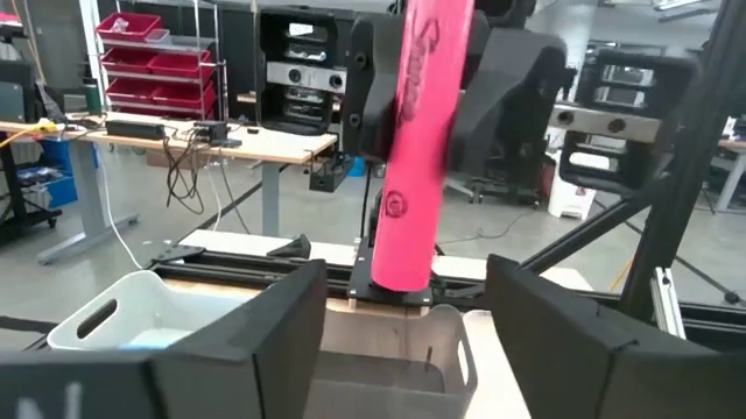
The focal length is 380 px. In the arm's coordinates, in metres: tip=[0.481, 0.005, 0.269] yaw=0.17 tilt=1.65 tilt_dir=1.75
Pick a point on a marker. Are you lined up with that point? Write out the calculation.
Marker: pixel (422, 140)
Going straight down, the gripper lands at: (410, 278)
Offset right in the picture ≈ -0.002 m
Offset up in the picture ≈ -0.002 m
Picture right, in the arm's axes = (cos(yaw), sin(yaw)) = (cos(0.17), sin(0.17)) = (0.986, 0.169)
Picture up, in the arm's axes = (-sin(yaw), cos(yaw)) = (-0.169, 0.986)
Move = offset right × picture right + offset up × picture up = -0.002 × (0.986, 0.169) + (-0.002) × (-0.169, 0.986) = (-0.002, -0.002) m
Target = tip + move = (0.481, 0.005) + (-0.002, -0.002) = (0.479, 0.003) m
Distance to move = √((-0.002)² + (-0.002)²) = 0.003 m
Lined up (within 0.02 m)? 0.003 < 0.02, so yes
